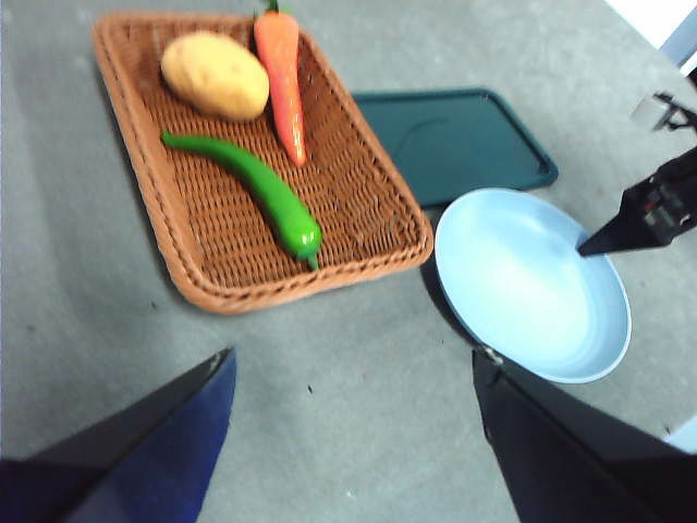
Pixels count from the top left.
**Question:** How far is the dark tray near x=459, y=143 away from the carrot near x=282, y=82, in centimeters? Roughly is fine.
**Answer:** 22

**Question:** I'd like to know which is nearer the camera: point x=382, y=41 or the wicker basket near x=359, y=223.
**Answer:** wicker basket near x=359, y=223

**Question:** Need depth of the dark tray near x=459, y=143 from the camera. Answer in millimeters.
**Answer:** 561

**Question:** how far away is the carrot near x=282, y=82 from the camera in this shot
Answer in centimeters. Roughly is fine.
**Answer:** 44

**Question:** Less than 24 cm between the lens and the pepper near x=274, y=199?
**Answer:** no

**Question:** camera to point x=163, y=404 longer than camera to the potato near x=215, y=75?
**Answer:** no

